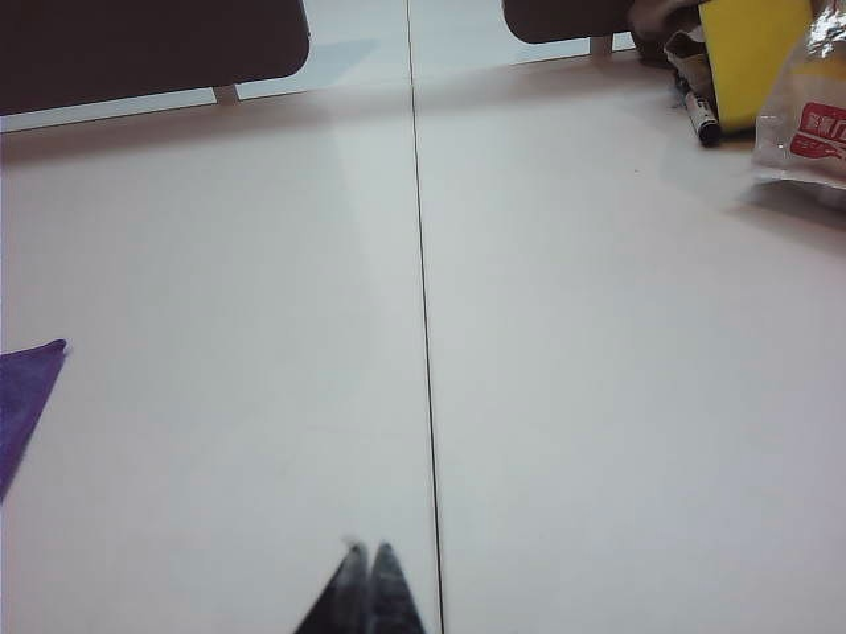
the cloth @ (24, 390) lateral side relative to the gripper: left
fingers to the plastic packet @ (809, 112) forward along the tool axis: 286 millimetres
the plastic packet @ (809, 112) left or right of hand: right
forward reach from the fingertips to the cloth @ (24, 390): 177 millimetres
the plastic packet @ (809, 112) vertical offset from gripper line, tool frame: 3 millimetres up
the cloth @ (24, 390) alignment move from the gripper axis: 203 millimetres left; 113 millimetres down
